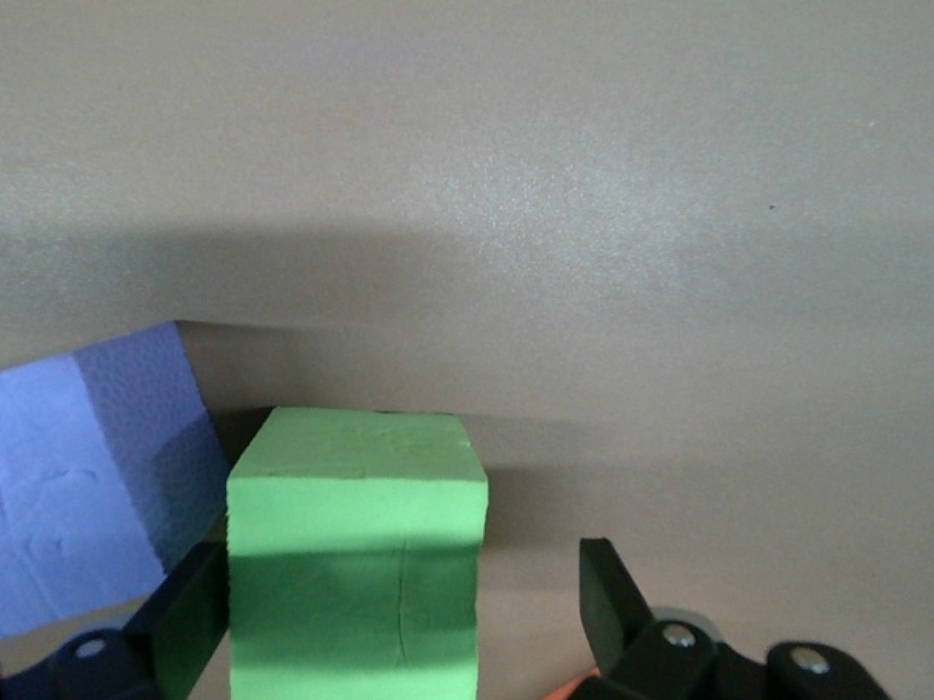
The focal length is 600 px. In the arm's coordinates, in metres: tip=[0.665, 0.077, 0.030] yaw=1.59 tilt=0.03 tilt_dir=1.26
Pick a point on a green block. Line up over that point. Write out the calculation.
Green block: at (357, 570)
Where the gripper would land: (405, 550)
Error right in the picture ~ -0.010 m
Error up in the picture ~ 0.009 m, after correcting for the viewing angle (in raw pixels, the point is below the landing spot)
Picture right, in the arm's axes = (cos(yaw), sin(yaw)) = (cos(1.59), sin(1.59)) = (-0.019, 1.000)
Picture up, in the arm's axes = (-sin(yaw), cos(yaw)) = (-1.000, -0.019)
Move = error right * picture right + error up * picture up = -0.010 * (-0.019, 1.000) + 0.009 * (-1.000, -0.019) = (-0.009, -0.010) m
Goal = tip + move = (0.665, 0.077) + (-0.009, -0.010) = (0.656, 0.067) m
Distance to move = sqrt((-0.009)**2 + (-0.010)**2) = 0.013 m
Lined up already (within 0.02 m)? 0.013 < 0.02, so yes
